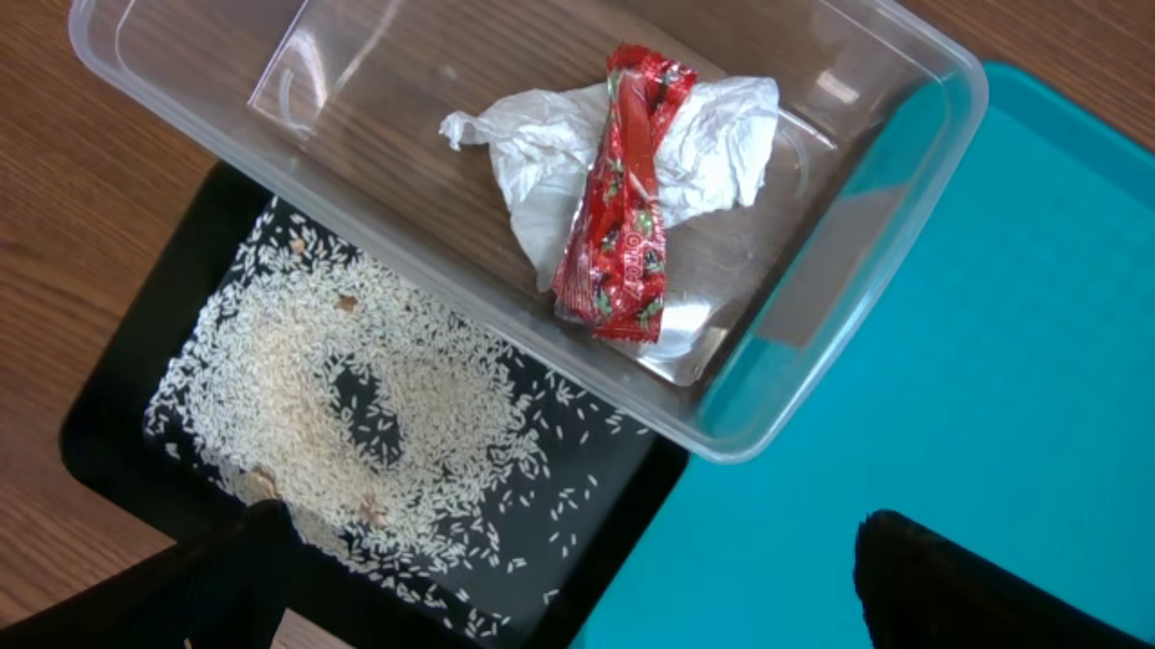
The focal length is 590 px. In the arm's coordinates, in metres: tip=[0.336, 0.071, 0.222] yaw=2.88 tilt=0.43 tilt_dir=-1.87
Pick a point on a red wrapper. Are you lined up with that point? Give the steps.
Red wrapper: at (610, 269)
Where the gripper would land: (571, 378)
Offset right in the image ≈ 0.018 m
Offset up in the image ≈ 0.057 m
Image right, in the arm's axes = (cos(yaw), sin(yaw)) = (cos(2.88), sin(2.88)) = (-0.966, 0.259)
Image up, in the arm's axes = (-sin(yaw), cos(yaw)) = (-0.259, -0.966)
Move = offset right · image right + offset up · image up = 0.018 · (-0.966, 0.259) + 0.057 · (-0.259, -0.966) = (-0.032, -0.050) m
Goal = tip + move = (0.336, 0.071) + (-0.032, -0.050) = (0.304, 0.021) m
Length of the move = √((-0.032)² + (-0.050)²) = 0.059 m
Lined up (within 0.02 m)? 0.059 ≥ 0.02, so no
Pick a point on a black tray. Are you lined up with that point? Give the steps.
Black tray: at (163, 493)
Where the gripper would land: (571, 378)
Offset right in the image ≈ -0.218 m
Offset up in the image ≈ -0.063 m
Image right, in the arm's axes = (cos(yaw), sin(yaw)) = (cos(2.88), sin(2.88)) = (-0.966, 0.259)
Image up, in the arm's axes = (-sin(yaw), cos(yaw)) = (-0.259, -0.966)
Move = offset right · image right + offset up · image up = -0.218 · (-0.966, 0.259) + (-0.063) · (-0.259, -0.966) = (0.227, 0.004) m
Goal = tip + move = (0.336, 0.071) + (0.227, 0.004) = (0.563, 0.075) m
Length of the move = √(0.227² + 0.004²) = 0.227 m
Lined up (within 0.02 m)? 0.227 ≥ 0.02, so no
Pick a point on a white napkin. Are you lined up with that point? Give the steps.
White napkin: at (538, 128)
Where the gripper would land: (571, 378)
Offset right in the image ≈ -0.015 m
Offset up in the image ≈ 0.118 m
Image right, in the arm's axes = (cos(yaw), sin(yaw)) = (cos(2.88), sin(2.88)) = (-0.966, 0.259)
Image up, in the arm's axes = (-sin(yaw), cos(yaw)) = (-0.259, -0.966)
Move = offset right · image right + offset up · image up = -0.015 · (-0.966, 0.259) + 0.118 · (-0.259, -0.966) = (-0.016, -0.118) m
Goal = tip + move = (0.336, 0.071) + (-0.016, -0.118) = (0.320, -0.047) m
Length of the move = √((-0.016)² + (-0.118)²) = 0.119 m
Lined up (within 0.02 m)? 0.119 ≥ 0.02, so no
